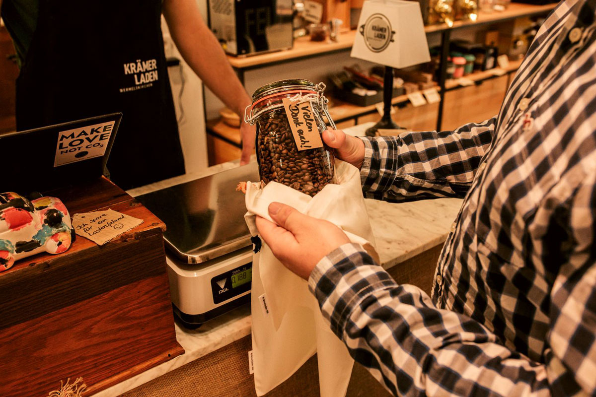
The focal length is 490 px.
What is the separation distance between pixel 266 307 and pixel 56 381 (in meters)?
0.34

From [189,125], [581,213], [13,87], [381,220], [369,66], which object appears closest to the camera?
[581,213]

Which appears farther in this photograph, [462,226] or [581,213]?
[462,226]

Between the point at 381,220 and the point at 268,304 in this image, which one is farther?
the point at 381,220

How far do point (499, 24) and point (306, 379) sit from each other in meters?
3.81

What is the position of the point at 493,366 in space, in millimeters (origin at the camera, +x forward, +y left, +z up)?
(534, -213, -183)

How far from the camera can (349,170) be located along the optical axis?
84 centimetres

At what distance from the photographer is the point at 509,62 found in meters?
3.94

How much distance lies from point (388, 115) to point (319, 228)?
1.22 m

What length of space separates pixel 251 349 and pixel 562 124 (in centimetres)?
71

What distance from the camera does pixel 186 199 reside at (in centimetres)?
107

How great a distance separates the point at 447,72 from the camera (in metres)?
3.50

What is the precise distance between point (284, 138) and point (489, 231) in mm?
325

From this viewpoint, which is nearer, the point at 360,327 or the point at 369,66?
the point at 360,327

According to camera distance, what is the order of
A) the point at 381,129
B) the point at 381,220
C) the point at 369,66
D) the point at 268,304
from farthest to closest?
the point at 369,66 → the point at 381,129 → the point at 381,220 → the point at 268,304

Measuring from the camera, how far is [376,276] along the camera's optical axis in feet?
2.00

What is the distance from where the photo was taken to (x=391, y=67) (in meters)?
1.80

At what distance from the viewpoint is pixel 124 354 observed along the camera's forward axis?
780mm

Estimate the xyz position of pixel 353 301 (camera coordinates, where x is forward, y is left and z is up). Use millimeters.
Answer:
(604, -68, -127)

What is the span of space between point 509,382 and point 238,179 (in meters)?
0.79

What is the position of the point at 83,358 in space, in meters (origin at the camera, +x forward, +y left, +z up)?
(0.73, 0.32, -0.24)

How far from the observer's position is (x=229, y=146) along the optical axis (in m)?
2.79

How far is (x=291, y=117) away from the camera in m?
0.75
